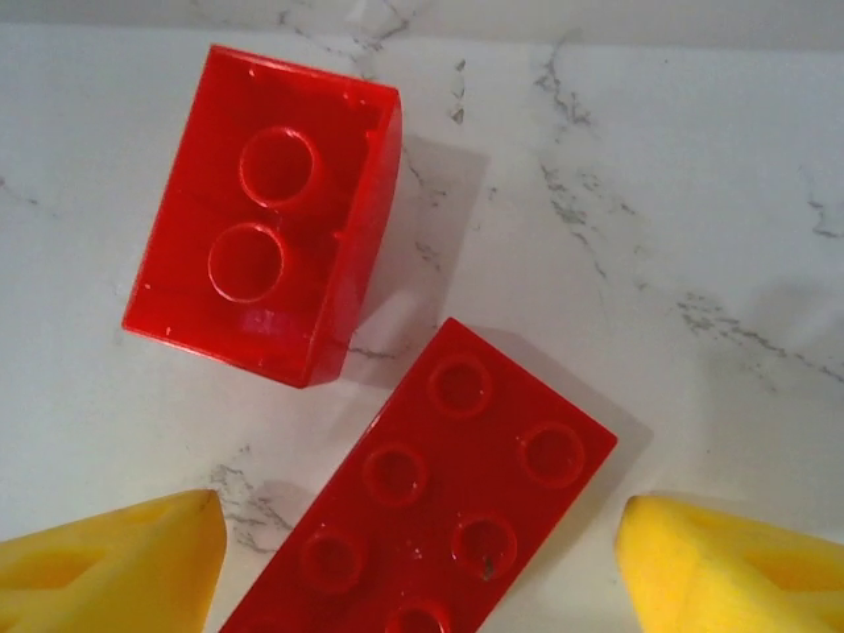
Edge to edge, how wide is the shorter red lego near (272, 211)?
3.5cm
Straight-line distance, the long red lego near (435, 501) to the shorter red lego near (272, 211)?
5.1cm
